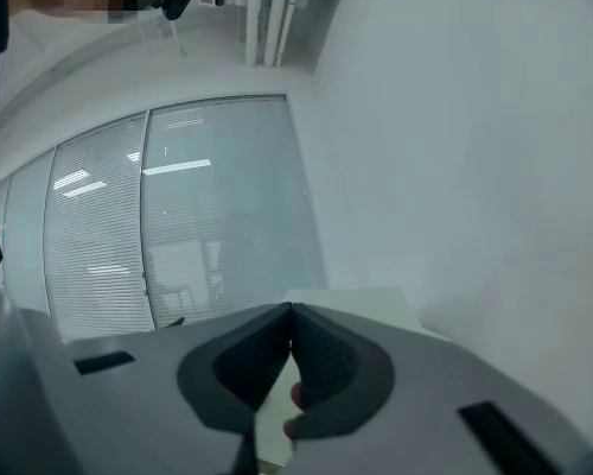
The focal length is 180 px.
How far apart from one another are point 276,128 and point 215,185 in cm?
56.2

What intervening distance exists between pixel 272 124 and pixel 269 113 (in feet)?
0.32

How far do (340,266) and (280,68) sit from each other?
63.43 inches

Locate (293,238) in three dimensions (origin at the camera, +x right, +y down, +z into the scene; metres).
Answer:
(-0.017, 0.004, 1.032)

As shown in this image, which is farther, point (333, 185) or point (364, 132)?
point (333, 185)

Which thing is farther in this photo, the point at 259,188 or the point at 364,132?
the point at 259,188

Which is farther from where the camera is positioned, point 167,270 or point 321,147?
point 321,147

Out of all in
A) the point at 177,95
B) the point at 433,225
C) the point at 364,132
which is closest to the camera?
the point at 433,225

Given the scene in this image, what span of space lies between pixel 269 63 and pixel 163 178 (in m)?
1.22

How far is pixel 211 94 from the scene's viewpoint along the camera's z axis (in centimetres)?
95.8

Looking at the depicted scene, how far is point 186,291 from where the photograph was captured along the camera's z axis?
881mm

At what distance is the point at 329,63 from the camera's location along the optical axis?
2.898 feet

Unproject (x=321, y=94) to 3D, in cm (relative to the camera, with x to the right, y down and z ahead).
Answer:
(20.3, -108.2, 110.4)

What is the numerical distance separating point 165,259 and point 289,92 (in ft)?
4.67

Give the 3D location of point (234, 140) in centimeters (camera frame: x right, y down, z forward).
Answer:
(-39.6, -60.5, 99.1)

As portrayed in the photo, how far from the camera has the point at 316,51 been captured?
101.2 cm

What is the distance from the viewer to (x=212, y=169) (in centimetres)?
95.4

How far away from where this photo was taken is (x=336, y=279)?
104.9 cm

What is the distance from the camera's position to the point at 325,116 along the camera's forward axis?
1137 mm

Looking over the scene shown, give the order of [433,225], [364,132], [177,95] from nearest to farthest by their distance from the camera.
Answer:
[433,225] < [364,132] < [177,95]

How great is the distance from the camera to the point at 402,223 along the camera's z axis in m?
0.74

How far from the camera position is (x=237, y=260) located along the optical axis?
37.62 inches

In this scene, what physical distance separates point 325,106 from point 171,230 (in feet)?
4.37
